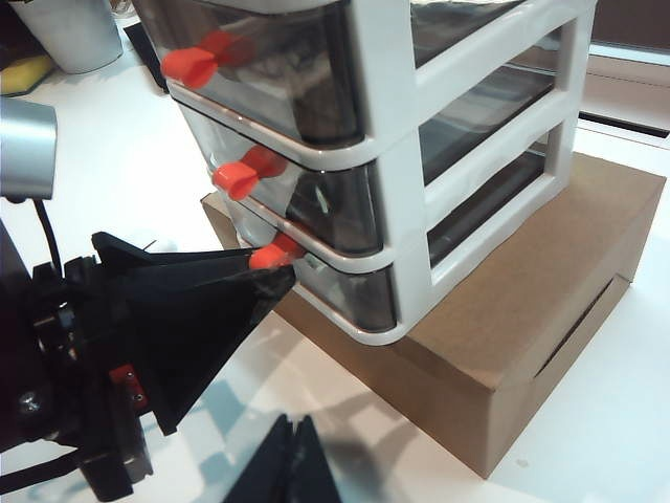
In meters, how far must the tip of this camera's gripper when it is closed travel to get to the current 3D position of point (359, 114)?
0.092

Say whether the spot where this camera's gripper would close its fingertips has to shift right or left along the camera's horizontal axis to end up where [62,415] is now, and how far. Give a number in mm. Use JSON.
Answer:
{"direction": "left", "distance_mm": 85}

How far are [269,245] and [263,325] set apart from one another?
0.143m

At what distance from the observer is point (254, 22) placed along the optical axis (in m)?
0.140

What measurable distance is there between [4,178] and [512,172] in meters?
0.226

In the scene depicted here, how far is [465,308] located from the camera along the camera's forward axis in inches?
8.92

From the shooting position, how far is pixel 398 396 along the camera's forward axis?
10.83 inches

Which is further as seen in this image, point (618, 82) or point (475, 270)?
point (618, 82)

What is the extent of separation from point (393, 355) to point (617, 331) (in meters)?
0.160

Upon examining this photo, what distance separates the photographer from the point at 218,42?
0.527 feet

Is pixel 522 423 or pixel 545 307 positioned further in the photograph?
pixel 522 423

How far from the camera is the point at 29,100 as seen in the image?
2.730ft

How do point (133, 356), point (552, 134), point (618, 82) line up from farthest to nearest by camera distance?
point (618, 82), point (552, 134), point (133, 356)

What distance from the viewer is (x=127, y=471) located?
0.174 meters

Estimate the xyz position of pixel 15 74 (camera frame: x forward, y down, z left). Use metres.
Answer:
(0.871, -0.321, 0.597)

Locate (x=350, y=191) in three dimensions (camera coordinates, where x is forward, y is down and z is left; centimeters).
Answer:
(16.3, -2.0, -0.3)

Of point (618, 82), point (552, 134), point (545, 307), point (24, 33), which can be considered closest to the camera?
point (545, 307)

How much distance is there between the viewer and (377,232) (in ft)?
0.579

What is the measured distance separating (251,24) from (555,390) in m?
0.257

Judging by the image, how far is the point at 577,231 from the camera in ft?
0.817

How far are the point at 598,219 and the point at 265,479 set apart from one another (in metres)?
0.233

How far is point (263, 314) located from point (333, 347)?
0.102m

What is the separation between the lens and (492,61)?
0.576ft

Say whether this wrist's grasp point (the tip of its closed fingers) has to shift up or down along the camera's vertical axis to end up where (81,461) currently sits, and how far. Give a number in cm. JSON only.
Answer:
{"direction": "down", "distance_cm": 3.5}

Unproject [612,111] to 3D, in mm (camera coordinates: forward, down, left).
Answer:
(478, -138, -272)

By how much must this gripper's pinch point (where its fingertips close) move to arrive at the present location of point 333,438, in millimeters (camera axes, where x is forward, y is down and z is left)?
(193, 77, -4)

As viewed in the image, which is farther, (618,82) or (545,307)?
(618,82)
